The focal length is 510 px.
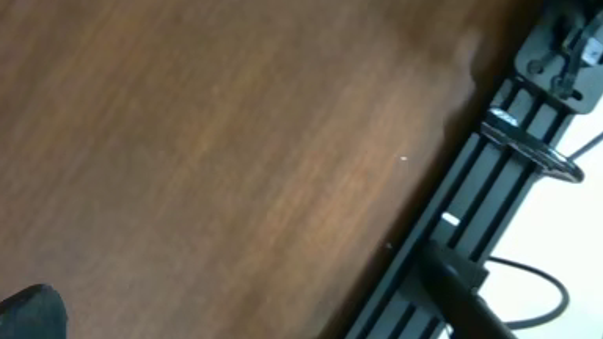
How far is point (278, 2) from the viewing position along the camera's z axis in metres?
0.356

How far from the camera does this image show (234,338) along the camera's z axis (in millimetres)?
388

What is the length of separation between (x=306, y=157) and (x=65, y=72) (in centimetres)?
17.4

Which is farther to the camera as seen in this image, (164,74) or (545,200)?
(545,200)

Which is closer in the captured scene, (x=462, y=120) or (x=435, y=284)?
(x=435, y=284)

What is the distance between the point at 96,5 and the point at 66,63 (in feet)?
0.146

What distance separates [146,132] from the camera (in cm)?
37.0

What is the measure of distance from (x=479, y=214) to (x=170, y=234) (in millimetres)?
220

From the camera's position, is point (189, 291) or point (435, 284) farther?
point (189, 291)

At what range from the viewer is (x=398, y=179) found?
0.371 m

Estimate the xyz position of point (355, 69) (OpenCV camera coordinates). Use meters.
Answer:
(0.039, -0.072, 0.361)

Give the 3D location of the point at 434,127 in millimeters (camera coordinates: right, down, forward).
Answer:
(98, -31, 365)

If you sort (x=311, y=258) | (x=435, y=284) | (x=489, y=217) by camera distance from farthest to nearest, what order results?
(x=311, y=258) → (x=489, y=217) → (x=435, y=284)

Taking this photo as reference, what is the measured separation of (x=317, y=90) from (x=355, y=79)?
1.11 inches

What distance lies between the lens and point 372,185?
0.372 metres

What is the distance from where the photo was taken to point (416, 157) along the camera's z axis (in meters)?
0.368

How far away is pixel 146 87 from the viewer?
36.6 centimetres

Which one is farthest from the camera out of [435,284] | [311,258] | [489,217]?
[311,258]

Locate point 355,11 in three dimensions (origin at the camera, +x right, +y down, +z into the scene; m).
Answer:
(0.039, -0.113, 0.356)

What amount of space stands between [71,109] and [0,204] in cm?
8.1

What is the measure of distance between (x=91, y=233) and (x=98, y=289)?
4.0cm

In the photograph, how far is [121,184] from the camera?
375mm

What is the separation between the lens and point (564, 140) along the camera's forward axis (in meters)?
0.372
